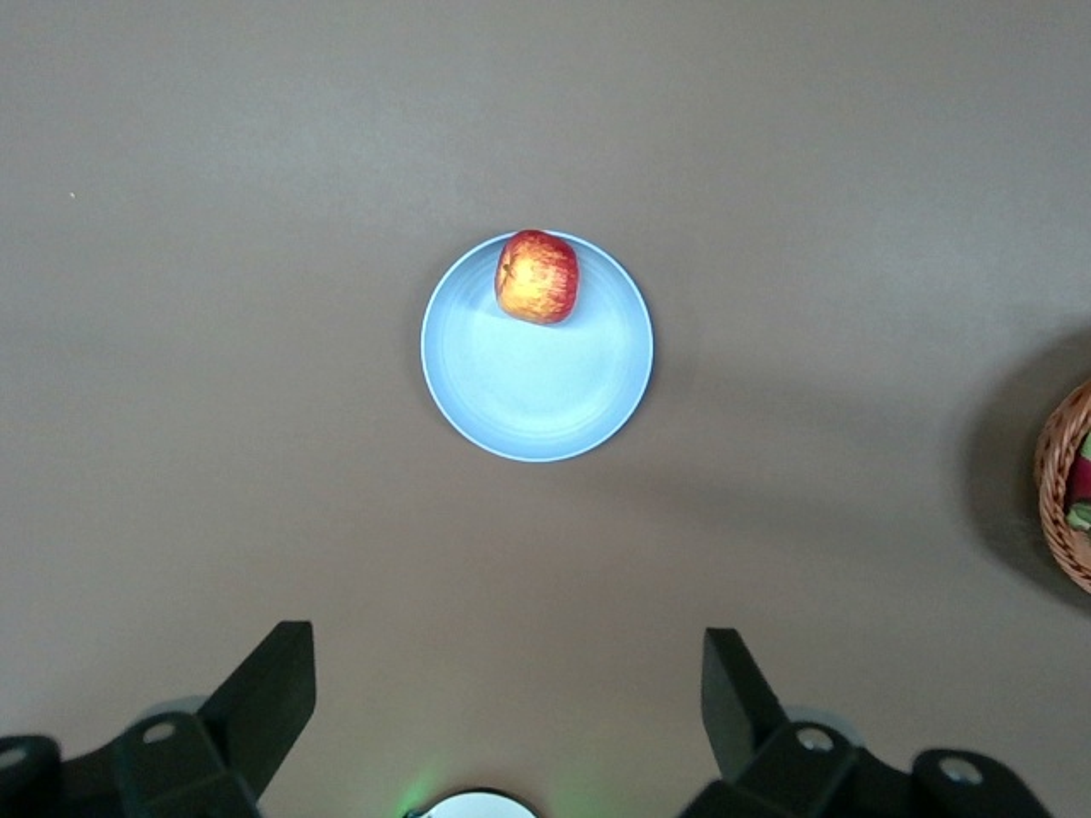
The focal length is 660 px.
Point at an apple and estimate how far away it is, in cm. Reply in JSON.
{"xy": [536, 278], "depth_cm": 51.9}
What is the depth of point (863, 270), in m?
0.57
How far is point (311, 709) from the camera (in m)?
0.15
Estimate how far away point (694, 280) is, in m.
0.58
